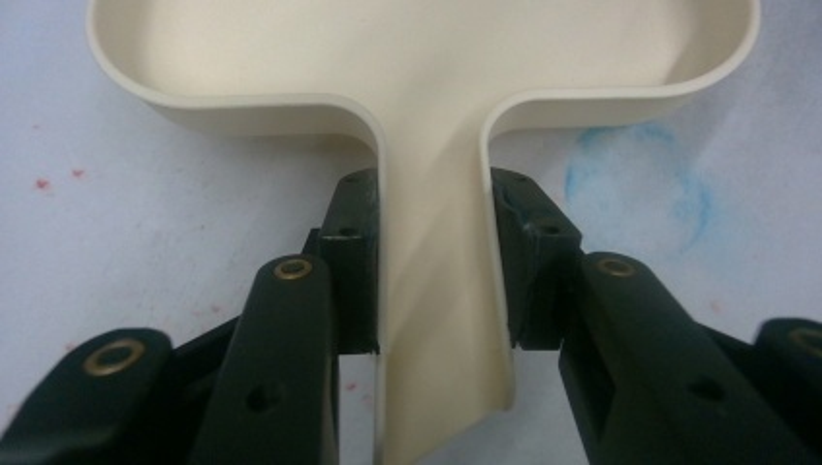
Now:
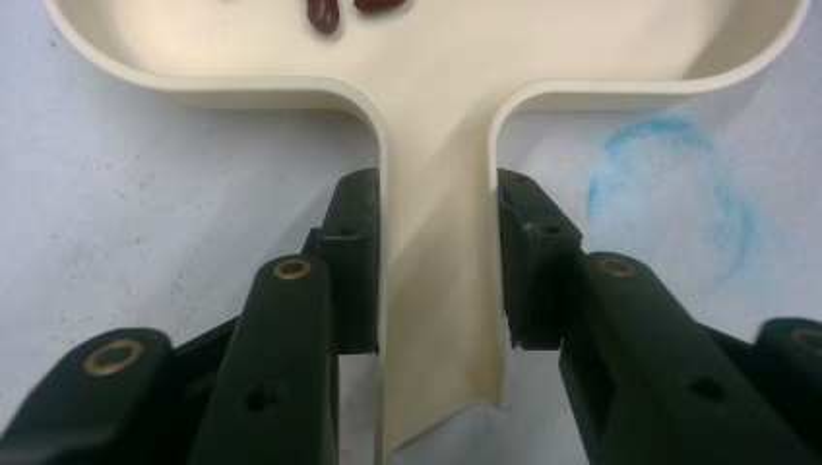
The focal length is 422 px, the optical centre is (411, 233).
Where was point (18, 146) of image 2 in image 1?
[112, 157]
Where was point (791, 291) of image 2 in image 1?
[748, 257]
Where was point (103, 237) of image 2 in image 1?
[174, 225]
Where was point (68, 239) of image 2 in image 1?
[148, 227]
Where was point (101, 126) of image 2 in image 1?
[173, 139]
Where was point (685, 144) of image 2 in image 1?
[647, 135]
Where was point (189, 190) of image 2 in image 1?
[240, 187]
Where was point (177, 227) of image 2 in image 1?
[231, 216]
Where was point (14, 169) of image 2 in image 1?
[109, 175]
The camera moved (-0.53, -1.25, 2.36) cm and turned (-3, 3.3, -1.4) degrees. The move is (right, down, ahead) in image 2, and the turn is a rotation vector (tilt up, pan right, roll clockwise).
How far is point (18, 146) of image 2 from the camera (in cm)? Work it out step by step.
In image 1: (112, 157)
Lens distortion: small
With the camera's turn undone = (112, 157) rotated by (3, -3.3, 1.4) degrees = (72, 122)
Disparity in x = 72 − 18 = 54 px
Pixels from centre = 72 − 411 = -339 px
Depth = (focal length × move right − pixels from centre × move ahead) ÷ disparity = (422 × (-0.53) − (-339) × 2.36) ÷ 54 = (-223.66 − (-800.04)) ÷ 54 = 576.38 ÷ 54 = 10.7 cm
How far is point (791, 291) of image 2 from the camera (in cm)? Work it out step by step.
In image 1: (748, 257)
Lens distortion: small
With the camera's turn undone = (748, 257) rotated by (3, -3.3, 1.4) degrees = (709, 242)
Disparity in x = 709 − 791 = -82 px
Pixels from centre = 709 − 411 = 298 px
Depth = (focal length × move right − pixels from centre × move ahead) ÷ disparity = (422 × (-0.53) − 298 × 2.36) ÷ (-82) = (-223.66 − 703.28) ÷ (-82) = -926.94 ÷ (-82) = 11.3 cm
